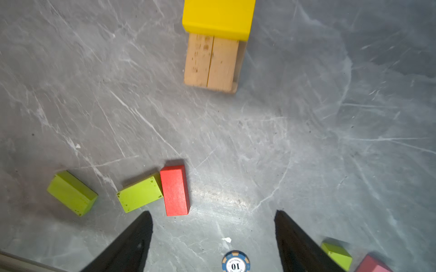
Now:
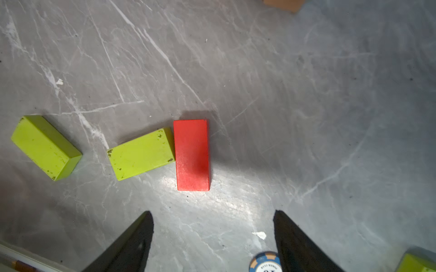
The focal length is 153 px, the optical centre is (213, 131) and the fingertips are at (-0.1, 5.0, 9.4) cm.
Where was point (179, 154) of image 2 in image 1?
[165, 192]
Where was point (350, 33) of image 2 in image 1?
[269, 105]
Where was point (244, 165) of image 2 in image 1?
[211, 193]
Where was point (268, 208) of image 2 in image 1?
[230, 221]
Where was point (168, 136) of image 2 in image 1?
[157, 181]
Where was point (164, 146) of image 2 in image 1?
[155, 187]
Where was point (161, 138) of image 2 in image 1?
[152, 182]
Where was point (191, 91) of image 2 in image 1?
[170, 147]
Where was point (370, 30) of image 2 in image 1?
[281, 103]
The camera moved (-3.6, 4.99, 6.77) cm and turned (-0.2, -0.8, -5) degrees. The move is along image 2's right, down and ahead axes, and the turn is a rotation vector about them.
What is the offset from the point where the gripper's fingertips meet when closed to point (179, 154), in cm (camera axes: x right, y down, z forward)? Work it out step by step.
Match in image 1: (165, 192)
Lens distortion: small, but non-square pixels can throw off triangulation
Depth ~ 13.7 cm
Right of the camera ~ -3.0 cm
Down from the camera ~ 1.9 cm
From the fingertips = (right, down, depth) - fingertips = (-3.0, 1.9, 13.7) - (-0.1, 5.0, 9.4) = (-2.9, -3.1, 4.3) cm
Between the fingers? no
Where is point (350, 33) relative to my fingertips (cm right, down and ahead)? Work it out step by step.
Match in image 1: (269, 105)
Lens distortion: small
Without the rotation = (269, 105) rotated by (0.2, 0.8, 5) degrees = (274, 109)
Shift in x = 274 - 350 = -76 px
Pixels from centre = 274 - 213 = 61 px
Depth = (focal length * move right - pixels from centre * move ahead) / shift = (153 * (-3.6) - 61 * 6.77) / (-76) = (-550.8 - 412.97) / (-76) = -963.77 / (-76) = 12.7 cm
Right of the camera ~ 11.5 cm
Down from the camera ~ -7.7 cm
From the fingertips = (right, down, depth) - fingertips = (11.5, -7.7, 12.7) - (-0.1, 5.0, 9.4) = (11.6, -12.7, 3.3) cm
Between the fingers? no
